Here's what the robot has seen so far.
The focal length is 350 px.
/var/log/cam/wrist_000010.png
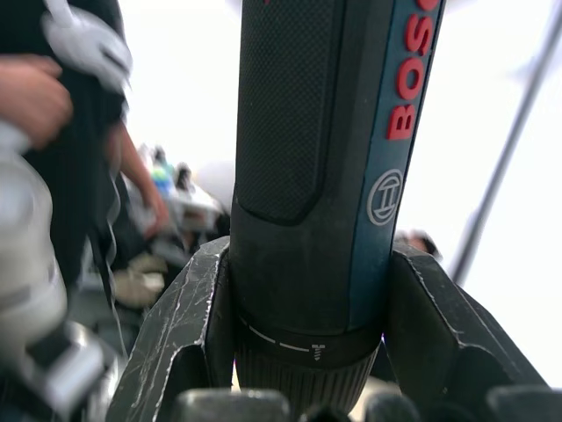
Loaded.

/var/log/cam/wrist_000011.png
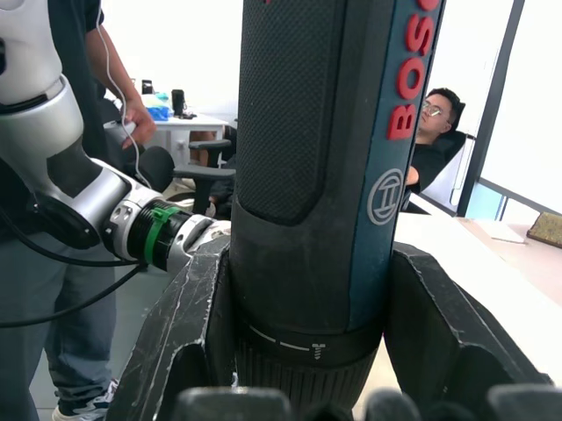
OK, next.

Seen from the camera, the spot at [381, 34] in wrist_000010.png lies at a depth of 5.4 cm.
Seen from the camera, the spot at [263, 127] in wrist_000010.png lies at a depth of 6.2 cm.
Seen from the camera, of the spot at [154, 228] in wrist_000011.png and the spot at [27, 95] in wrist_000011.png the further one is the spot at [154, 228] in wrist_000011.png.
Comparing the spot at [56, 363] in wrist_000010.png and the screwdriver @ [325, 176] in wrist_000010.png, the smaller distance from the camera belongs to the screwdriver @ [325, 176] in wrist_000010.png.
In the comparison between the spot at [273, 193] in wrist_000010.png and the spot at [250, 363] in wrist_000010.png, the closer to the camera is the spot at [273, 193] in wrist_000010.png.
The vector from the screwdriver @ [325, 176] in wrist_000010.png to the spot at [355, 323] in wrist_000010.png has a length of 3.5 cm.
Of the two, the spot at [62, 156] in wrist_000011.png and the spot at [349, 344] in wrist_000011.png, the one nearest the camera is the spot at [349, 344] in wrist_000011.png.
